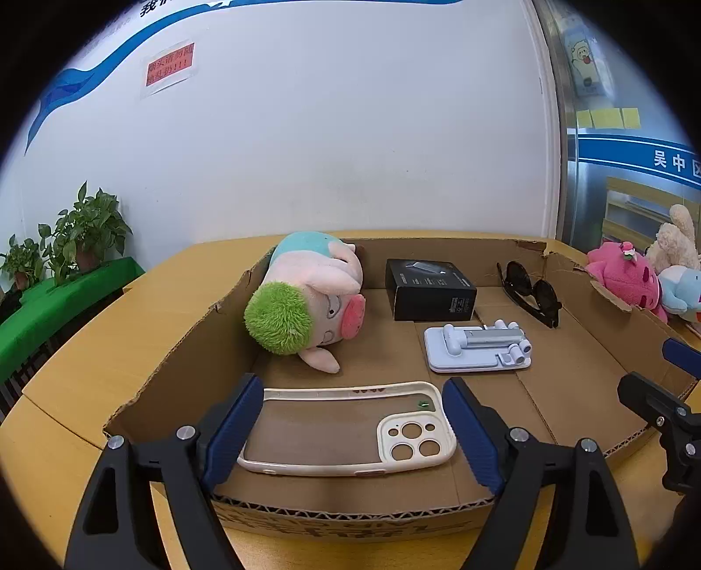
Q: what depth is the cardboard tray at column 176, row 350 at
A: About 5.4 in.
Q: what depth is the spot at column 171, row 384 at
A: About 5.0 in.
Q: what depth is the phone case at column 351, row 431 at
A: About 7.0 in.
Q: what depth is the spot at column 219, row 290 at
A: About 17.0 in.
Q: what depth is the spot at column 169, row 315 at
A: About 14.0 in.
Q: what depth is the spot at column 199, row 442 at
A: About 2.5 in.
